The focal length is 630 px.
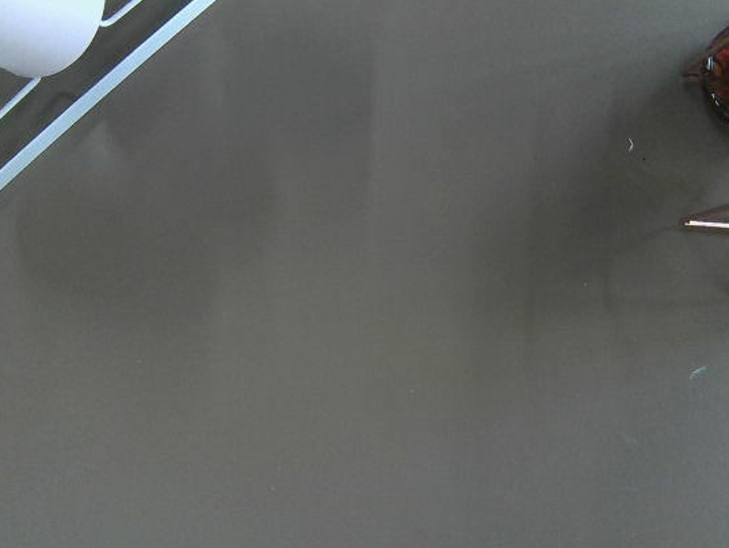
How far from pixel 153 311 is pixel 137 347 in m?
0.023

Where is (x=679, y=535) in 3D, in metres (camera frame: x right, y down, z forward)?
(0.182, 0.151, 0.364)

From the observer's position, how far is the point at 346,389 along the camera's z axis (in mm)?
365

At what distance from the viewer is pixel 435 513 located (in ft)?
1.186

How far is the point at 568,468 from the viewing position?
0.365m

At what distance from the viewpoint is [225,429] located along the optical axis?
1.186 feet

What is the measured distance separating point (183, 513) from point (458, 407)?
0.168m

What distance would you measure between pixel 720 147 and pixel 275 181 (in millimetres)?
267

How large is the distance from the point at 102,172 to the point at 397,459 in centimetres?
23.9

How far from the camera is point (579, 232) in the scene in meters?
0.374

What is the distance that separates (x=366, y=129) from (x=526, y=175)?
9.9 centimetres

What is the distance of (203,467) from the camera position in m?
0.360

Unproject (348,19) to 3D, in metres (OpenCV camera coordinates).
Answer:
(-0.009, -0.153, 0.378)

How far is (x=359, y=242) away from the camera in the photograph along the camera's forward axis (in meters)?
0.370

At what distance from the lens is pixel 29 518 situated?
35.6 cm

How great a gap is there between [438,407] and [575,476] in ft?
0.290

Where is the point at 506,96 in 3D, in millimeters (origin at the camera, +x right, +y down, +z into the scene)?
(85, -106, 377)

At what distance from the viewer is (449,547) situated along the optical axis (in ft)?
1.182
